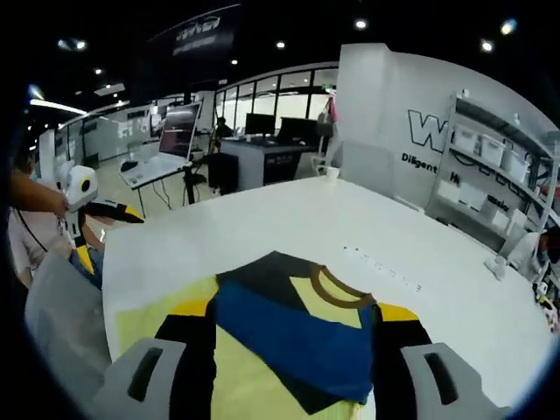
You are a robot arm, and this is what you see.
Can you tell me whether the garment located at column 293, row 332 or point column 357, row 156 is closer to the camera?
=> The garment located at column 293, row 332
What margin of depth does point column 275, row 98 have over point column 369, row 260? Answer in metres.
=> 3.430 metres
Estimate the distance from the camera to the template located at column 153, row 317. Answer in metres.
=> 0.224 metres
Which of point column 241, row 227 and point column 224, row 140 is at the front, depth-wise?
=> Point column 241, row 227
